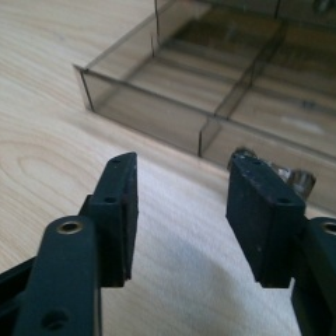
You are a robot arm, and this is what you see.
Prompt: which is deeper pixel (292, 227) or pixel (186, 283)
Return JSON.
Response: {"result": "pixel (186, 283)"}

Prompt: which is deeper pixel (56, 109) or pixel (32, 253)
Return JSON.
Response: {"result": "pixel (56, 109)"}

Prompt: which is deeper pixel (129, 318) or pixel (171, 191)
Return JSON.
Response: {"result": "pixel (171, 191)"}

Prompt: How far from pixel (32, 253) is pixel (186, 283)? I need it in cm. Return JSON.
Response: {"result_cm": 6.4}

